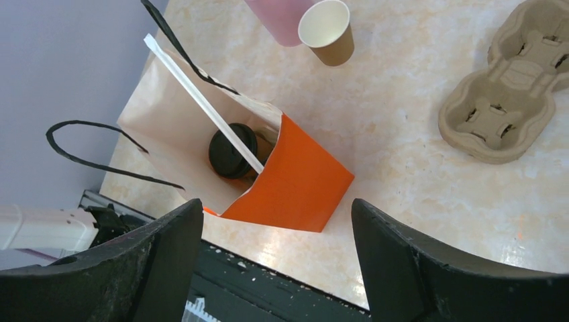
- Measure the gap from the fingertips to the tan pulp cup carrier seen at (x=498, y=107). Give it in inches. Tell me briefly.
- Looks like 15.2 inches.
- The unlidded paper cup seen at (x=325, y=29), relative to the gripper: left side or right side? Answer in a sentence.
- For the unlidded paper cup seen at (x=325, y=29), it's right.
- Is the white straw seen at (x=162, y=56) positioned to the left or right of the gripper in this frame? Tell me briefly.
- Left!
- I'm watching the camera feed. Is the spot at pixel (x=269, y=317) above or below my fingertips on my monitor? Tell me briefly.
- In the photo, the spot at pixel (x=269, y=317) is below the fingertips.
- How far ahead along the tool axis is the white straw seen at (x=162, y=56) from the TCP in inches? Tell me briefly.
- 9.8 inches in the pointing direction.
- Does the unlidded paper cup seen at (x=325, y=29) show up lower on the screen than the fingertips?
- No.
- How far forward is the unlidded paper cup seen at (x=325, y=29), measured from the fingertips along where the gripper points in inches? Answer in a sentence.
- It's 16.2 inches.
